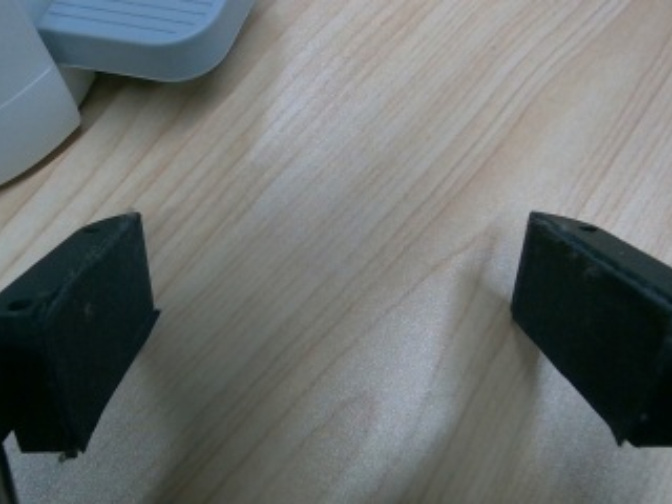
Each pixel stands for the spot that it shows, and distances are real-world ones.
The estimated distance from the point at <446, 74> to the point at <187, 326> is 0.10 m.
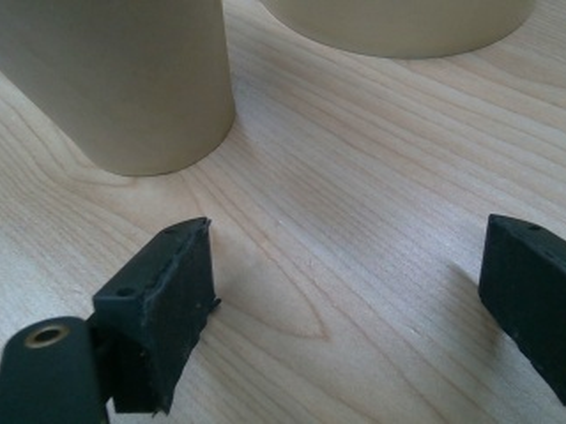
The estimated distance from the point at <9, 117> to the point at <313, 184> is 0.11 m.
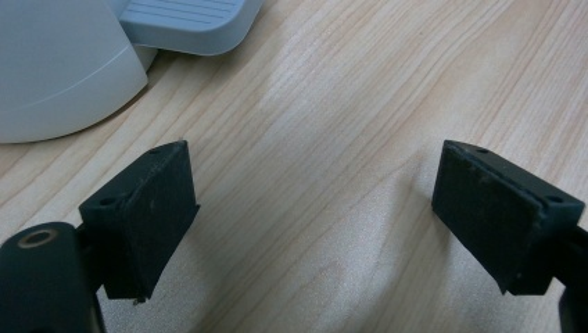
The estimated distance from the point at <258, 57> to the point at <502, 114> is 0.10 m.
